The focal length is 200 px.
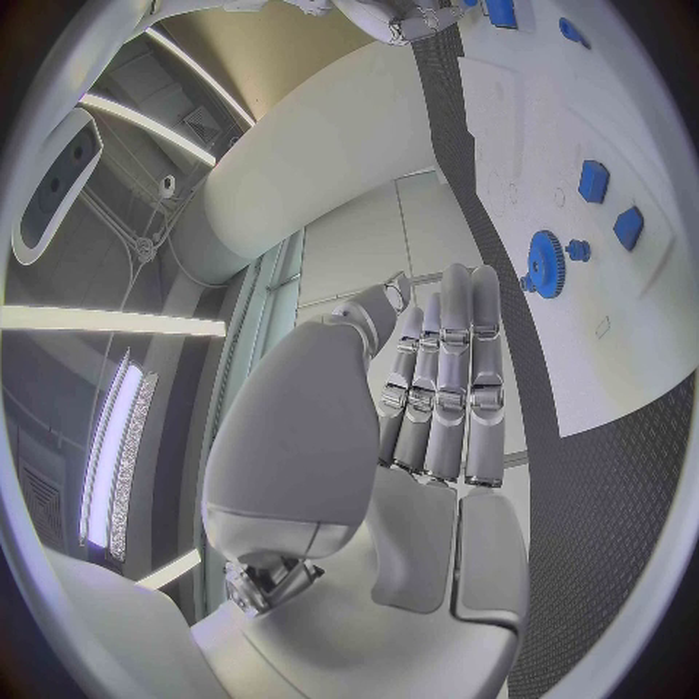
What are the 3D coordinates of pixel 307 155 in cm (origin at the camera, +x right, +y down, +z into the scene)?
(-28.4, -98.7, 98.4)

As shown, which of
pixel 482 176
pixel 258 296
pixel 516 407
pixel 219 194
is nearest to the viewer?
pixel 482 176

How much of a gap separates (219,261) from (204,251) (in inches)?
6.18

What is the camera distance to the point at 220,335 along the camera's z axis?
1.304 metres

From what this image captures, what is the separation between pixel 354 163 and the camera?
105.0cm

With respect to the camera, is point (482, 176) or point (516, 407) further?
point (516, 407)

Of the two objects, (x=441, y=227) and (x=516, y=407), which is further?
(x=441, y=227)

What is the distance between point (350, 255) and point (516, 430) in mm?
1383

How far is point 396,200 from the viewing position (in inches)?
55.99

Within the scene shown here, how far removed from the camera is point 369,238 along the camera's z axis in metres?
1.392

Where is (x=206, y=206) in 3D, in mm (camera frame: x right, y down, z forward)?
(-1131, -895, 1105)

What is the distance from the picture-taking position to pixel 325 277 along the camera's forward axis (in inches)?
56.29

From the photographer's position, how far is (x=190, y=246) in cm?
129.2

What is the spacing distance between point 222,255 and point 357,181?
4.098ft

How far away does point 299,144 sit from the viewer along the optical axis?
93.1cm

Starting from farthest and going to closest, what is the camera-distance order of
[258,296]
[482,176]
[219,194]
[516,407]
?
[258,296]
[219,194]
[516,407]
[482,176]

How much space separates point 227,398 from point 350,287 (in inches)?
42.52

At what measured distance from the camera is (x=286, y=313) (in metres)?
1.447

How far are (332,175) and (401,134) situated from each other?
19.14 inches

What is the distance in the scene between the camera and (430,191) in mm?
1337

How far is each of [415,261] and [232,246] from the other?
1.473 meters

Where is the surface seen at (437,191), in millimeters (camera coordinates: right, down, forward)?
(686, -1040, 1312)

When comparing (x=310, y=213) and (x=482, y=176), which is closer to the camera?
(x=482, y=176)
